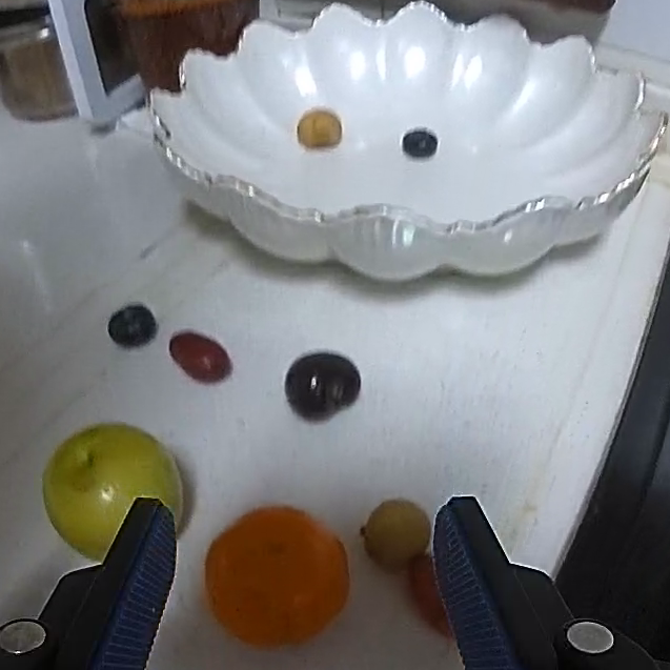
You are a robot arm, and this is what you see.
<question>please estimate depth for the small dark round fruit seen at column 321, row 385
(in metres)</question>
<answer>0.25</answer>
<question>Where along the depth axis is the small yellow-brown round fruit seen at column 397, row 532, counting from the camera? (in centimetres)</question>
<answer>20</answer>
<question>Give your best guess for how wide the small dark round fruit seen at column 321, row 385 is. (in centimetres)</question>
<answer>3</answer>
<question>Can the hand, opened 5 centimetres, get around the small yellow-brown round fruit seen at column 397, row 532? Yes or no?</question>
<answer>Yes</answer>
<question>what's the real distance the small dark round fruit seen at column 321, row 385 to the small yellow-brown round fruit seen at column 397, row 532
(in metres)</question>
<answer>0.07</answer>
